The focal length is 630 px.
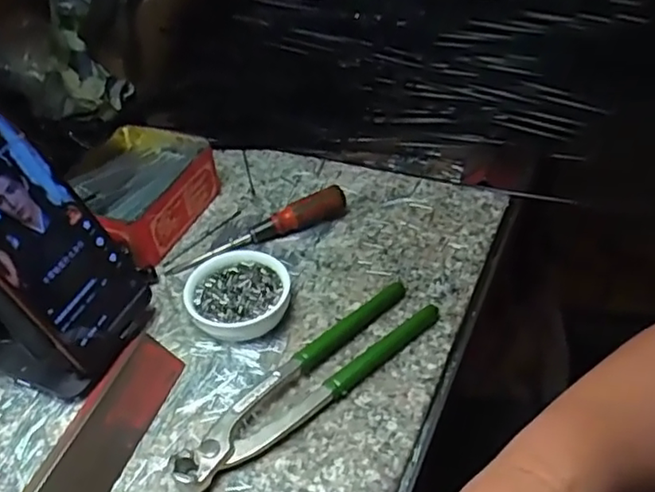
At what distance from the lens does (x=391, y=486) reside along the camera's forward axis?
35.0 cm

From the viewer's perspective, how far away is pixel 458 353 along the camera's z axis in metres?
0.43

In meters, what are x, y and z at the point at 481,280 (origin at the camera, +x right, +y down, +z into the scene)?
(0.114, 0.026, 0.479)

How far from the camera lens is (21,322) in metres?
0.37

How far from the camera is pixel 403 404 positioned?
389 millimetres

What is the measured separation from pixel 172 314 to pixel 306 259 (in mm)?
111

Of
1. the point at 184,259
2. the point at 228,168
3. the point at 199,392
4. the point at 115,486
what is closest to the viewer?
the point at 115,486

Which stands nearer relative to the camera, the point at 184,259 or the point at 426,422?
the point at 426,422

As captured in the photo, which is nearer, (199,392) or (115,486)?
(115,486)

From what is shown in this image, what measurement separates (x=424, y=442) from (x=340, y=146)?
33.0 cm

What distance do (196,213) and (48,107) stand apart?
257 millimetres

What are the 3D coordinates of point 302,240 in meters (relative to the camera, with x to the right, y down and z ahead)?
(-0.020, -0.005, 0.507)

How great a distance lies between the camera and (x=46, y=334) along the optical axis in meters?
0.38

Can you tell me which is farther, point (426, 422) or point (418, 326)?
point (418, 326)

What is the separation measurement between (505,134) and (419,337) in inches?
9.55

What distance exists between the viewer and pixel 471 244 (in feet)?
1.62

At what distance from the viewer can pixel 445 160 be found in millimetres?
619

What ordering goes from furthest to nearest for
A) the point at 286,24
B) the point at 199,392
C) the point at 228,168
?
1. the point at 286,24
2. the point at 228,168
3. the point at 199,392

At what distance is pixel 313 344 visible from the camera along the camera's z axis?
0.41m

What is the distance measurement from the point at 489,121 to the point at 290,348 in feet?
1.00

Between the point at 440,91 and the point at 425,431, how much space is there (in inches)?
14.02

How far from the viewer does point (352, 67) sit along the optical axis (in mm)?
642

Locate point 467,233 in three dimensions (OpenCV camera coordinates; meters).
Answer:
(0.108, -0.009, 0.505)
